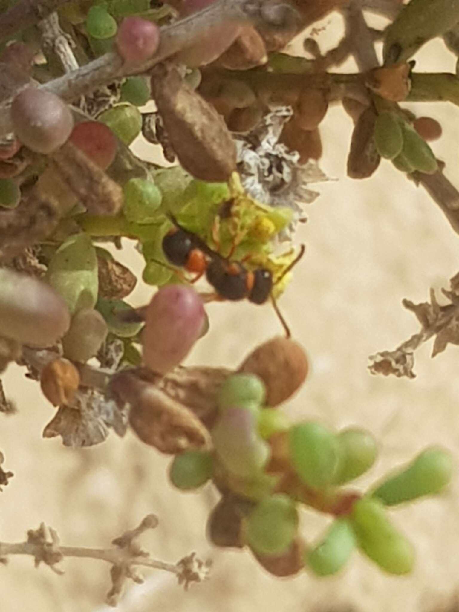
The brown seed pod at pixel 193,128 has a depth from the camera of 10.4 centimeters.
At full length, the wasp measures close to 1.2 centimeters.
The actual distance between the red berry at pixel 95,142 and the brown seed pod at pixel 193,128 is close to 1.1 centimeters.
